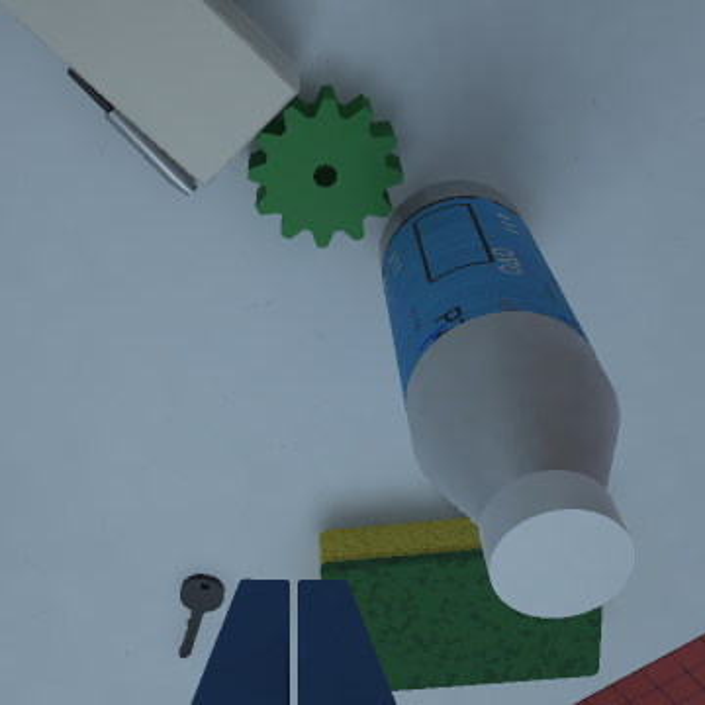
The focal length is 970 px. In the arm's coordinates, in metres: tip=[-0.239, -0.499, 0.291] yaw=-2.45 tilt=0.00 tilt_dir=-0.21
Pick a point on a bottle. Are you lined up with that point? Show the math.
Bottle: pixel (506, 398)
Where the gripper would land: (294, 149)
Gap right in the image ≈ 0.049 m
Gap up in the image ≈ -0.022 m
Image right, in the arm's axes = (cos(yaw), sin(yaw)) = (cos(-2.45), sin(-2.45)) = (-0.770, -0.638)
Image up, in the arm's axes = (-sin(yaw), cos(yaw)) = (0.638, -0.770)
Move = gap right × image right + gap up × image up = 0.049 × (-0.770, -0.638) + (-0.022) × (0.638, -0.770) = (-0.052, -0.014) m
Goal = tip + move = (-0.239, -0.499) + (-0.052, -0.014) = (-0.291, -0.513) m
Distance to move = √((-0.052)² + (-0.014)²) = 0.054 m
Lined up (within 0.02 m)? 0.054 ≥ 0.02, so no
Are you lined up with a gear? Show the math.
Gear: pixel (326, 188)
Where the gripper would land: (294, 149)
Gap right in the image ≈ 0.010 m
Gap up in the image ≈ -0.013 m
Image right, in the arm's axes = (cos(yaw), sin(yaw)) = (cos(-2.45), sin(-2.45)) = (-0.770, -0.638)
Image up, in the arm's axes = (-sin(yaw), cos(yaw)) = (0.638, -0.770)
Move = gap right × image right + gap up × image up = 0.010 × (-0.770, -0.638) + (-0.013) × (0.638, -0.770) = (-0.016, 0.004) m
Goal = tip + move = (-0.239, -0.499) + (-0.016, 0.004) = (-0.255, -0.495) m
Distance to move = √((-0.016)² + 0.004²) = 0.016 m
Lined up (within 0.02 m)? 0.016 < 0.02, so yes
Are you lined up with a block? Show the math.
Block: pixel (173, 69)
Where the gripper would land: (294, 149)
Gap right in the image ≈ -0.035 m
Gap up in the image ≈ 0.029 m
Image right, in the arm's axes = (cos(yaw), sin(yaw)) = (cos(-2.45), sin(-2.45)) = (-0.770, -0.638)
Image up, in the arm's axes = (-sin(yaw), cos(yaw)) = (0.638, -0.770)
Move = gap right × image right + gap up × image up = -0.035 × (-0.770, -0.638) + 0.029 × (0.638, -0.770) = (0.045, 0.000) m
Goal = tip + move = (-0.239, -0.499) + (0.045, 0.000) = (-0.194, -0.499) m
Distance to move = √(0.045² + 0.000²) = 0.045 m
Lined up (within 0.02 m)? 0.045 ≥ 0.02, so no
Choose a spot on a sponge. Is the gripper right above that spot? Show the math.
Sponge: pixel (449, 610)
Where the gripper would land: (294, 149)
Gap right in the image ≈ 0.062 m
Gap up in the image ≈ -0.188 m
Image right, in the arm's axes = (cos(yaw), sin(yaw)) = (cos(-2.45), sin(-2.45)) = (-0.770, -0.638)
Image up, in the arm's axes = (-sin(yaw), cos(yaw)) = (0.638, -0.770)
Move = gap right × image right + gap up × image up = 0.062 × (-0.770, -0.638) + (-0.188) × (0.638, -0.770) = (-0.168, 0.105) m
Goal = tip + move = (-0.239, -0.499) + (-0.168, 0.105) = (-0.407, -0.394) m
Distance to move = √((-0.168)² + 0.105²) = 0.198 m
Lined up (within 0.02 m)? 0.198 ≥ 0.02, so no
